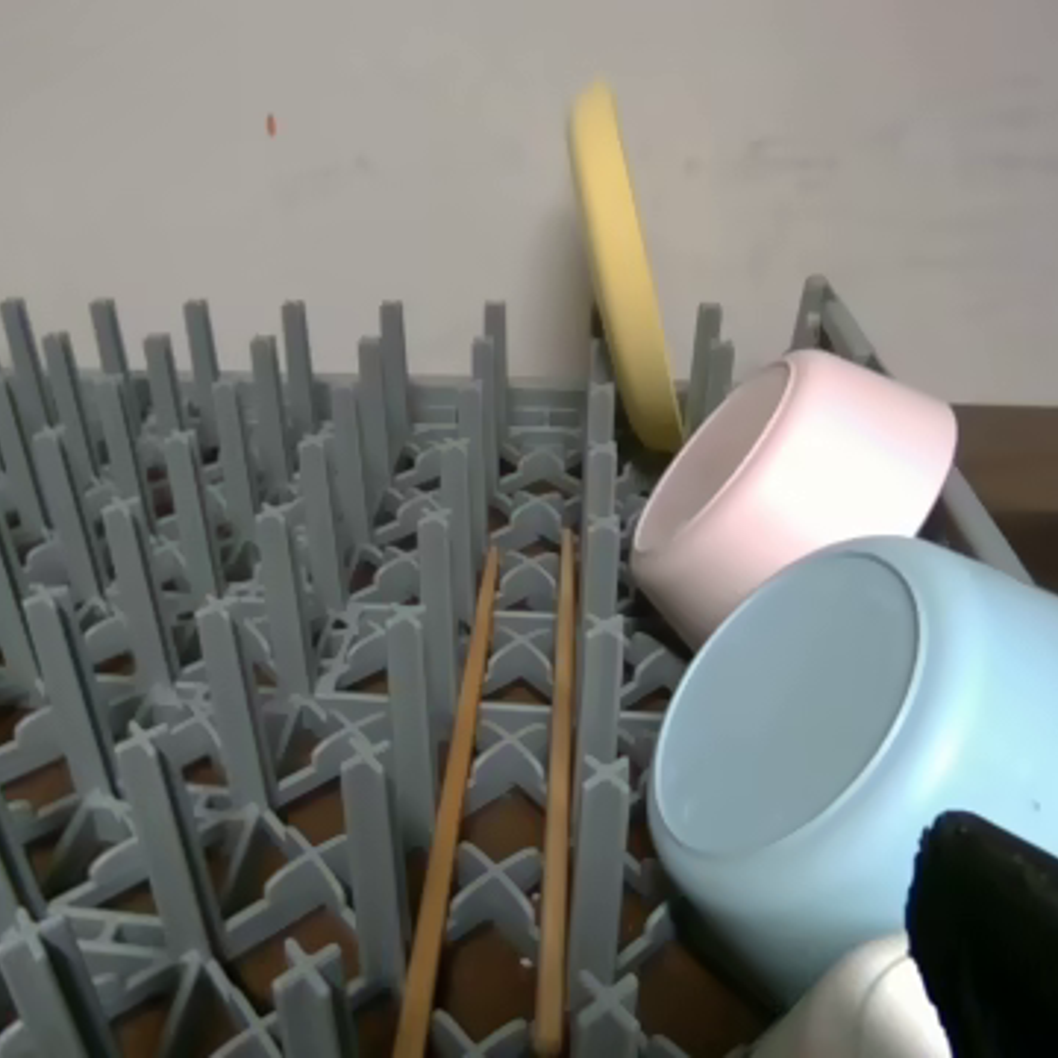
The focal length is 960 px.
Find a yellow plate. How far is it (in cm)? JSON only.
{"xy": [615, 239], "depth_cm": 38.8}
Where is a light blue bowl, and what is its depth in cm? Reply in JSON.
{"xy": [909, 689], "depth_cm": 19.0}
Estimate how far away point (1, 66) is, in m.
0.565
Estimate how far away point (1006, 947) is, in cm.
8.0
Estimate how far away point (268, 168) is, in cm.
57.2
